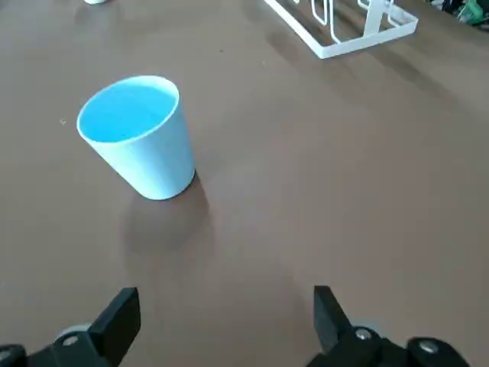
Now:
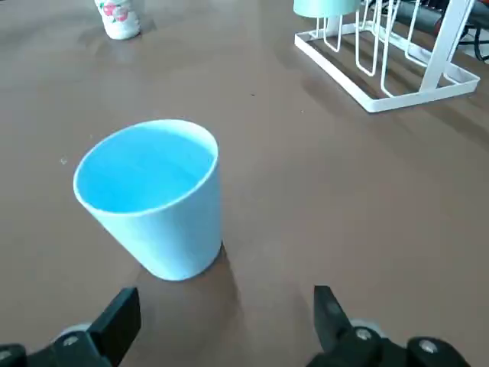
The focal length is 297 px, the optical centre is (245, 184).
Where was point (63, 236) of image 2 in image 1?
[73, 178]
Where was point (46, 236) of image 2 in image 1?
[60, 179]
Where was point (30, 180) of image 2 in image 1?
[38, 139]
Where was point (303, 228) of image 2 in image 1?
[258, 156]
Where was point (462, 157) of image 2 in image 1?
[391, 92]
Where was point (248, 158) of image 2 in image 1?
[217, 106]
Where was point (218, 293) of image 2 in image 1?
[193, 206]
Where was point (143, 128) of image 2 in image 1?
[124, 84]
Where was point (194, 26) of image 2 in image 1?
out of view
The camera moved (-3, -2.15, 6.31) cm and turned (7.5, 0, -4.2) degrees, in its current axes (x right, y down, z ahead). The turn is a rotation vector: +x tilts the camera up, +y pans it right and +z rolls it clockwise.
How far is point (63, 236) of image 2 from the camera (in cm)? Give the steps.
Match in image 1: (73, 178)
Lens distortion: small
With the camera's turn undone = (73, 178) rotated by (-7.5, 0, 4.2) degrees = (72, 204)
Parallax in y = 204 − 236 = -32 px
Pixels from centre = 204 − 184 = 20 px
Depth = (focal length × move down − pixels from centre × move ahead) / parallax = (297 × (-2.15) − 20 × 6.31) / (-32) = (-638.55 − 126.2) / (-32) = -764.75 / (-32) = 23.9 cm
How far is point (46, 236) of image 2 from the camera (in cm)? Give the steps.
Match in image 1: (60, 179)
Lens distortion: small
With the camera's turn undone = (60, 179) rotated by (-7.5, 0, 4.2) degrees = (59, 204)
Parallax in y = 204 − 236 = -32 px
Pixels from centre = 204 − 184 = 20 px
Depth = (focal length × move down − pixels from centre × move ahead) / parallax = (297 × (-2.15) − 20 × 6.31) / (-32) = (-638.55 − 126.2) / (-32) = -764.75 / (-32) = 23.9 cm
